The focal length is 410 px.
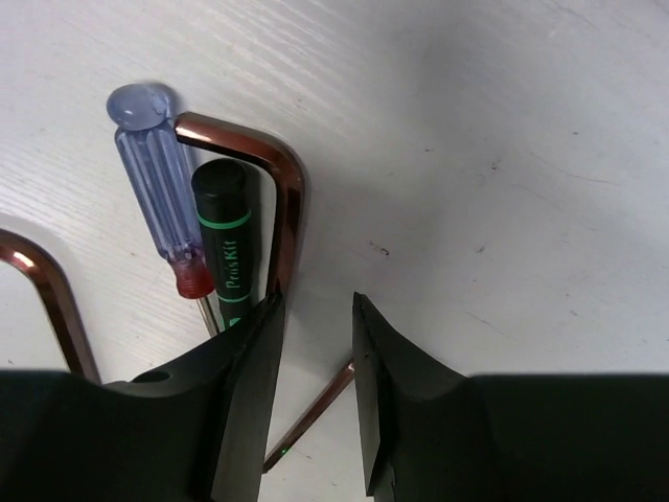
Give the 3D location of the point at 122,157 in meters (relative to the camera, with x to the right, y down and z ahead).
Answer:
(-0.064, -0.030, 0.123)

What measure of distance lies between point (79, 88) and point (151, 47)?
0.096 feet

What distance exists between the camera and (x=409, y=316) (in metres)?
0.151

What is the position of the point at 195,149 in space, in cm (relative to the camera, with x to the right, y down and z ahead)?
(-4.2, -3.2, 12.2)

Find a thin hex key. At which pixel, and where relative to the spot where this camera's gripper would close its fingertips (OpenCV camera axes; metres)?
(314, 413), offset (-0.004, 0.060, 0.050)

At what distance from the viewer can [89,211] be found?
15.0 centimetres

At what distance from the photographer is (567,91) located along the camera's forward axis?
9.5 centimetres

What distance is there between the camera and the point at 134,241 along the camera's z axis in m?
0.155

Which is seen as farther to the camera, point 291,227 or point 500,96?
point 291,227

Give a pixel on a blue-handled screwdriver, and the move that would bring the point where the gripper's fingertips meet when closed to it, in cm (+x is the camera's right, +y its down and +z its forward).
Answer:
[157, 188], offset (-4.9, -3.8, -2.3)

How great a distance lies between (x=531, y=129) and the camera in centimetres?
10.2

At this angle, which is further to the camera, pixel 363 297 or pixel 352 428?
pixel 352 428

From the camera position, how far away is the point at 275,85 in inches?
4.26

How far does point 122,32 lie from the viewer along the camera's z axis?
0.107 metres

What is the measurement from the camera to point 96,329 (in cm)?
19.7

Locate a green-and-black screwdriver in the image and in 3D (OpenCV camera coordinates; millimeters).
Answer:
(225, 241), at (-34, -5, 128)

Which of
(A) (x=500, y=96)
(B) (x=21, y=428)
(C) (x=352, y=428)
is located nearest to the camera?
(B) (x=21, y=428)
